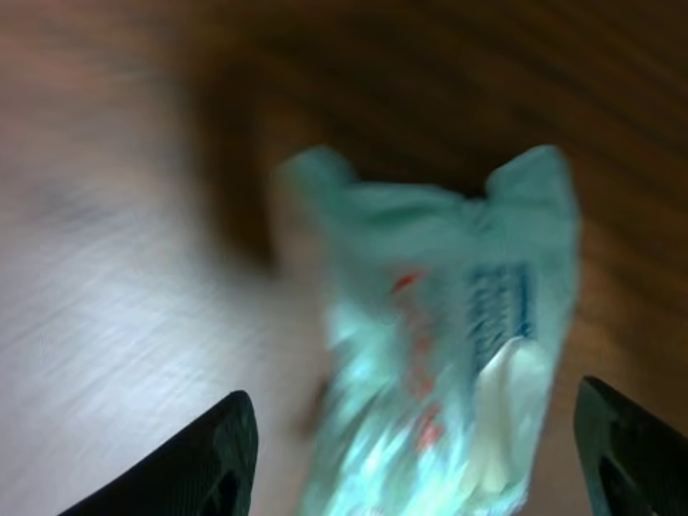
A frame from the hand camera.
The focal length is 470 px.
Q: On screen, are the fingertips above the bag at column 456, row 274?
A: No.
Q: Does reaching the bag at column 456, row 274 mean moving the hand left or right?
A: Right.
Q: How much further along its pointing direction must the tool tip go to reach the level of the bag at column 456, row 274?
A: 4.4 centimeters.
